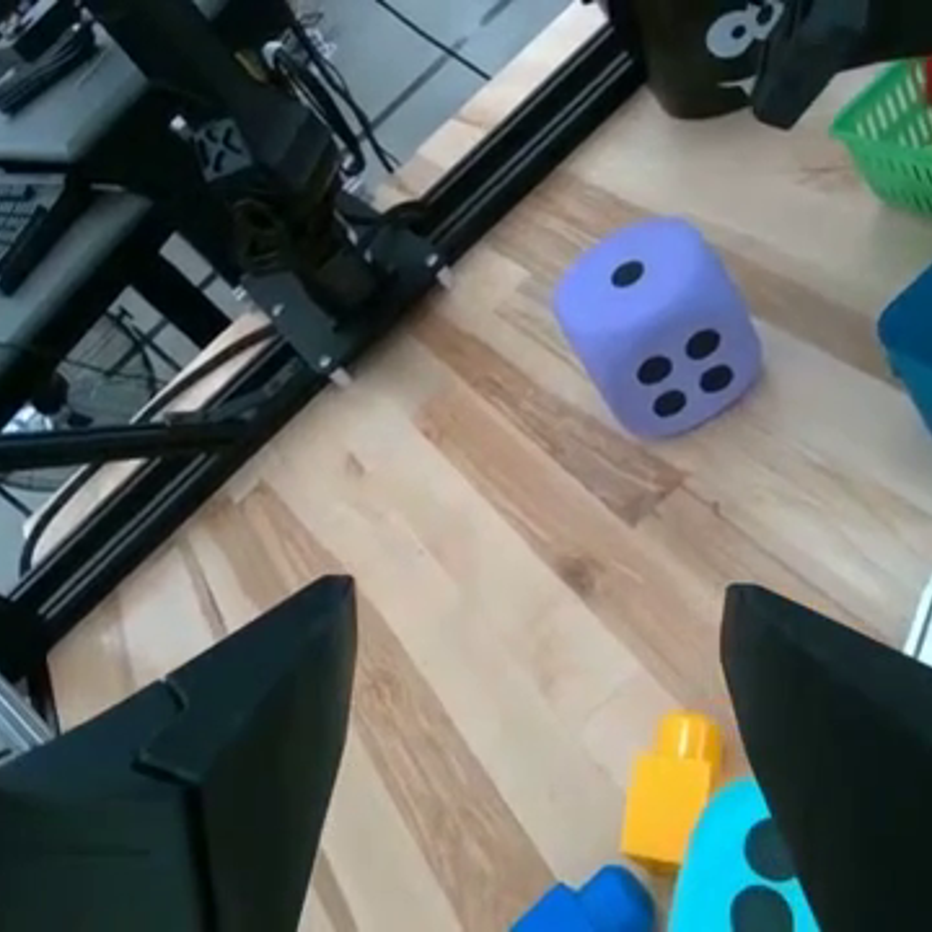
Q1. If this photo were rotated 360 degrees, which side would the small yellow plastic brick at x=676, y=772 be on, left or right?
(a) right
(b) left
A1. a

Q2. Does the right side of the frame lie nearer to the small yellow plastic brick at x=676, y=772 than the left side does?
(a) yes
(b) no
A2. a

